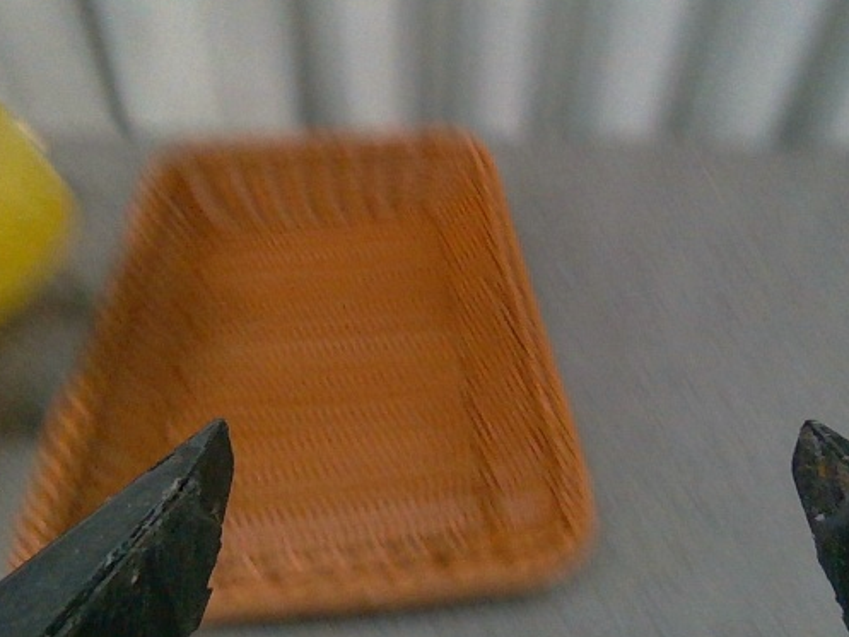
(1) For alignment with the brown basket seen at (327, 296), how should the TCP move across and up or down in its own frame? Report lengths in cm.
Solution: Move the gripper 10 cm to the left and 19 cm down.
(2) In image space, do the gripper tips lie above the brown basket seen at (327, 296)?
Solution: No.
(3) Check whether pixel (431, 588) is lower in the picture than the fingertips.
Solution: Yes.
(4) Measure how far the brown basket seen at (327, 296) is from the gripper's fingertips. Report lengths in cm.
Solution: Around 41 cm, I'd say.
